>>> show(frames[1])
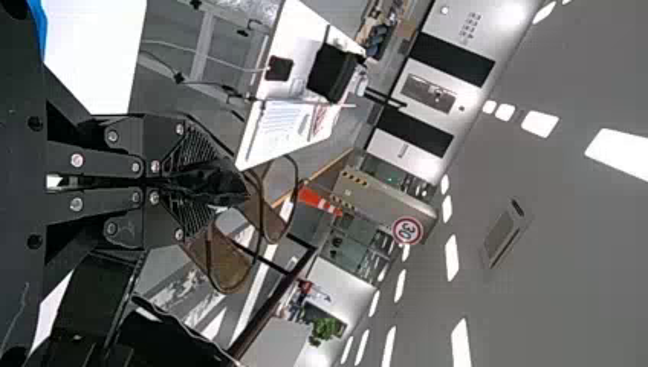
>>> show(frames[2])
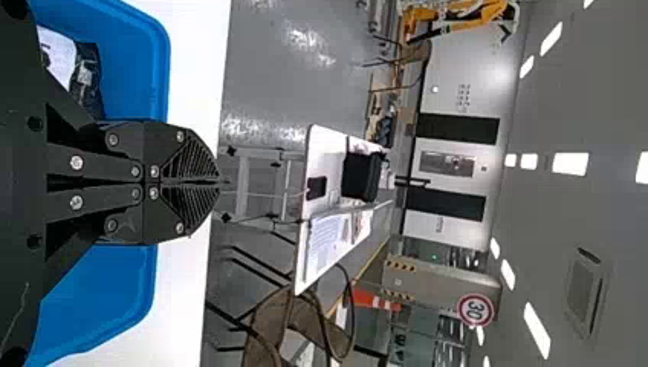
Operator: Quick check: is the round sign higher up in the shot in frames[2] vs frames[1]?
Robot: no
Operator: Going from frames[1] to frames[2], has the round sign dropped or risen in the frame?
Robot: dropped
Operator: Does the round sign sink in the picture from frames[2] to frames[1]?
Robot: no
